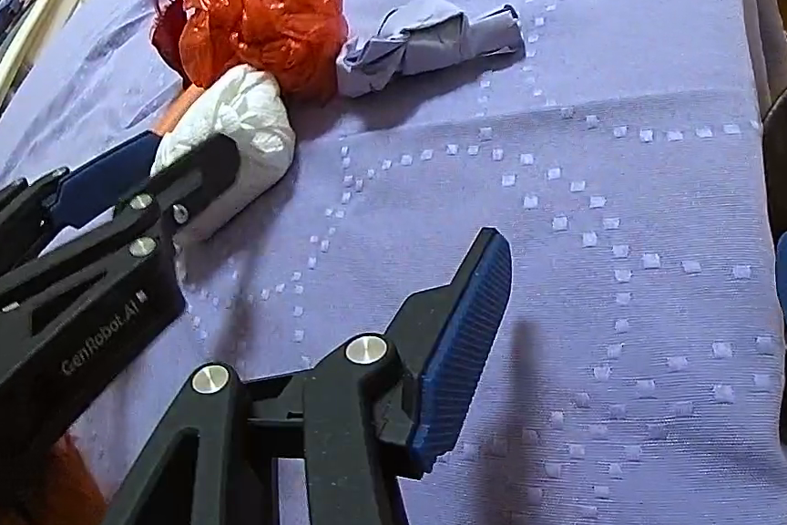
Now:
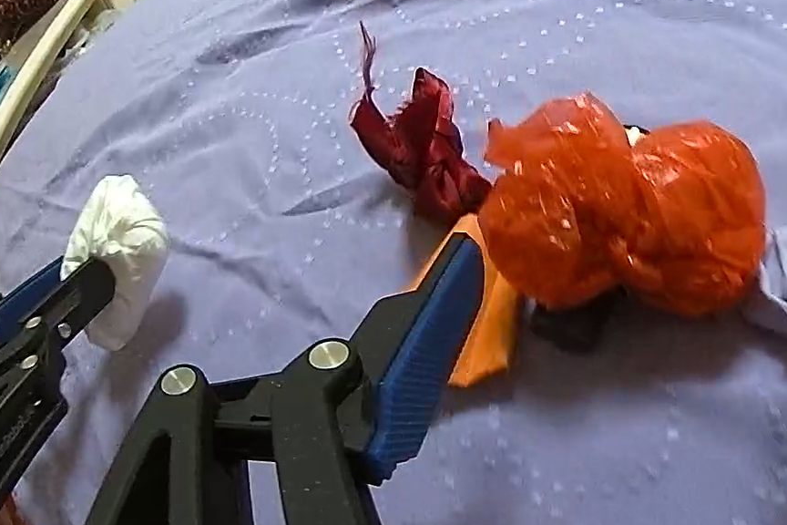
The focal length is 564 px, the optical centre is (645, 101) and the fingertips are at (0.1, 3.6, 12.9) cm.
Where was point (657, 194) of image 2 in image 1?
out of view
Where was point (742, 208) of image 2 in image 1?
[303, 0]
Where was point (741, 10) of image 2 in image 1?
out of view
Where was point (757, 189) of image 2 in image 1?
out of view
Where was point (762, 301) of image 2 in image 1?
[342, 72]
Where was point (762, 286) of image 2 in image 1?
[338, 60]
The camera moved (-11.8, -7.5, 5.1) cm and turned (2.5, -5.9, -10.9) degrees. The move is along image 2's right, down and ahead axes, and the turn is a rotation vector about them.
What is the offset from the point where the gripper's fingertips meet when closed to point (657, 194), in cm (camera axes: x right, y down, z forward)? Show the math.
Match in image 1: out of view, so can't triangulate
Estimated depth ≈ 12.8 cm
Right of the camera = (x − centre x) × depth ÷ focal length = (657 − 645) × 12.8 ÷ 564 = 0.3 cm
Down from the camera = (y − centre y) × depth ÷ focal length = (194 − 101) × 12.8 ÷ 564 = 2.1 cm
From the fingertips = (right, down, depth) − fingertips = (0.3, 2.1, 12.8) − (0.1, 3.6, 12.9) = (0.2, -1.5, -0.1) cm
Between the fingers? maybe
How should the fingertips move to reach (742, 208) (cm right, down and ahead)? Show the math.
Match in image 1: (303, 0)
Lens distortion: too large to triangulate
Estimated depth ≈ 13.4 cm
Right of the camera = (x − centre x) × depth ÷ focal length = (742 − 645) × 13.4 ÷ 564 = 2.3 cm
Down from the camera = (y − centre y) × depth ÷ focal length = (208 − 101) × 13.4 ÷ 564 = 2.5 cm
From the fingertips = (right, down, depth) − fingertips = (2.3, 2.5, 13.4) − (0.1, 3.6, 12.9) = (2.2, -1.1, 0.5) cm
Between the fingers? maybe
